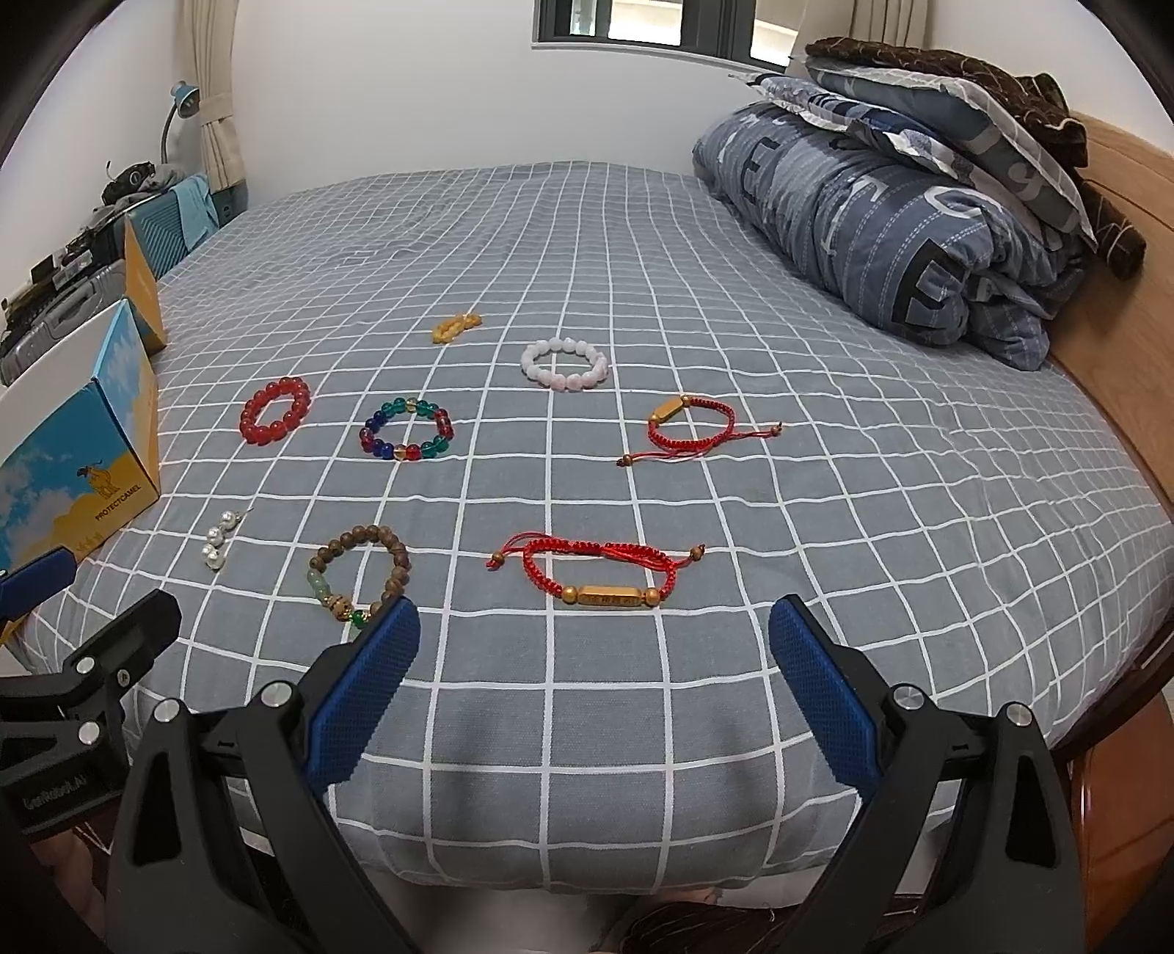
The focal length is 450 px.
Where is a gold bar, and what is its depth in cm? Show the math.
Location: (588, 594)
Edges: (577, 594), (642, 597)
Size in the image = sqrt((642 - 577)**2 + (597 - 594)**2) = 65 px
Physical size ~ 3.0 cm
Distance = focal length * physical size / size in the image = 450 * 3.0 / 65 = 20.8 cm
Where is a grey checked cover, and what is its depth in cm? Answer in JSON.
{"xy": [952, 508], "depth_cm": 25.3}
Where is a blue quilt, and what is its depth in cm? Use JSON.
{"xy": [931, 260], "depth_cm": 36.9}
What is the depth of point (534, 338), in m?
0.388
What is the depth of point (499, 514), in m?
0.244
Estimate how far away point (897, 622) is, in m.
0.195
